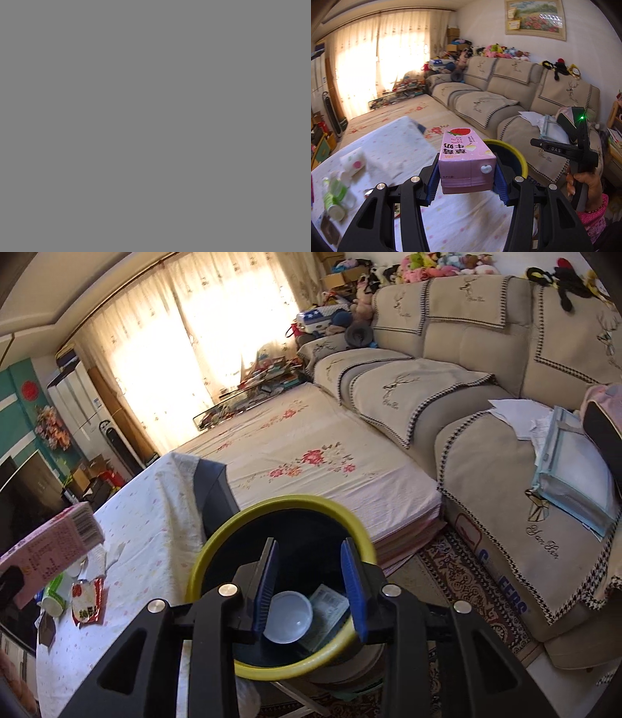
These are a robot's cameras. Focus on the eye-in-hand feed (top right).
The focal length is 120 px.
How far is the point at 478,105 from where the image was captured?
1.244m

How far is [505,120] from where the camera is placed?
1.029 meters

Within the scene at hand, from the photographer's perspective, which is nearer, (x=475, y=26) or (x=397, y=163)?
(x=397, y=163)

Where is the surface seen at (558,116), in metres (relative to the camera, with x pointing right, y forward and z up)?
(0.760, 0.754, 0.091)

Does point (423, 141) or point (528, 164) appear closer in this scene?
point (423, 141)

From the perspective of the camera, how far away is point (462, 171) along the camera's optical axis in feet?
0.306

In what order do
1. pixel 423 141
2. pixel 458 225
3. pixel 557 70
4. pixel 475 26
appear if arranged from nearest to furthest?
pixel 458 225, pixel 423 141, pixel 557 70, pixel 475 26

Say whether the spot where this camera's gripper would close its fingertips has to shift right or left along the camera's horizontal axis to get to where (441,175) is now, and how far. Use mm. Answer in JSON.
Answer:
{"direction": "left", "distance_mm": 20}

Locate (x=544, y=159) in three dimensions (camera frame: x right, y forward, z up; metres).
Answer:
(0.566, 0.694, -0.230)

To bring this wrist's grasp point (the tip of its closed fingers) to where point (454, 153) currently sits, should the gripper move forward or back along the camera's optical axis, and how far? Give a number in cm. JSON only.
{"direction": "back", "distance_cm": 2.5}

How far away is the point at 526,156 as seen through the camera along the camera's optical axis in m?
0.819

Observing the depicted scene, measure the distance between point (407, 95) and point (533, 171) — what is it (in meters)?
2.490

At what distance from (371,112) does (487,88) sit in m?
2.219

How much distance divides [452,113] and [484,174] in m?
1.605

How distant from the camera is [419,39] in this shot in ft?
6.564

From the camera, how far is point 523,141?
0.839 meters

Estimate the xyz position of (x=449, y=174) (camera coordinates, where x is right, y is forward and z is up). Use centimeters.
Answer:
(-1.3, 9.3, -3.9)

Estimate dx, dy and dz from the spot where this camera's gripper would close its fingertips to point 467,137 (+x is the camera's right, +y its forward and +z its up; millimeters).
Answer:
(3, 18, 23)

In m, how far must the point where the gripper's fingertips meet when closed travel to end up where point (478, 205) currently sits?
0.160

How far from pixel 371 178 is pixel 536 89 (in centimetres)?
157.9

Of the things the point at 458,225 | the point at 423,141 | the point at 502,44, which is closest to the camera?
the point at 458,225

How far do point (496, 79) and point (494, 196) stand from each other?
166.5 cm

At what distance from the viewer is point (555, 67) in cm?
101.7

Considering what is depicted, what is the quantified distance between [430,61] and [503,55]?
4.793ft

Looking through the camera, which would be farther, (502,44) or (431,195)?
(502,44)

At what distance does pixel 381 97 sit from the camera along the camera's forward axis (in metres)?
2.018

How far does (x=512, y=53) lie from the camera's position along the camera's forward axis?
144.7 cm
